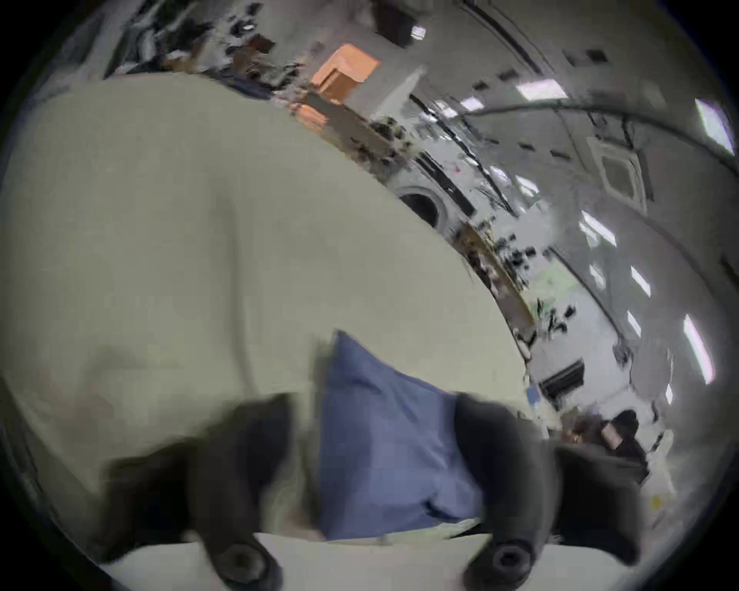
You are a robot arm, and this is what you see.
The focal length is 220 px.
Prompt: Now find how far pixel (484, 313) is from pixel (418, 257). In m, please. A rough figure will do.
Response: 0.42

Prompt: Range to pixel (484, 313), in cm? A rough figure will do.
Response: 77

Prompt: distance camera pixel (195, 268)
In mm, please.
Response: 130

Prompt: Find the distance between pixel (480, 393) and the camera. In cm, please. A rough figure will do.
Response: 36

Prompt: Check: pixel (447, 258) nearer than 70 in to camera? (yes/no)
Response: Yes

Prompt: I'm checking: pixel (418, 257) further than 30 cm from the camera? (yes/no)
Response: Yes

